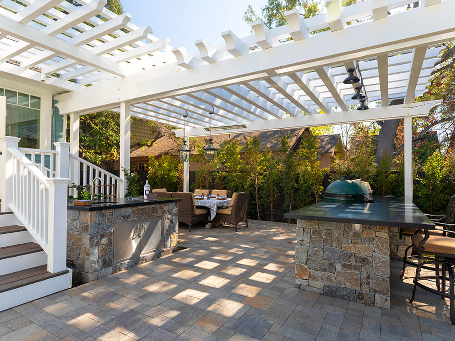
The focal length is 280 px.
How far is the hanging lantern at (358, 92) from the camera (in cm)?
451.6
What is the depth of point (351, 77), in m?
3.896
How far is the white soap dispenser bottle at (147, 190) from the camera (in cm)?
463.3
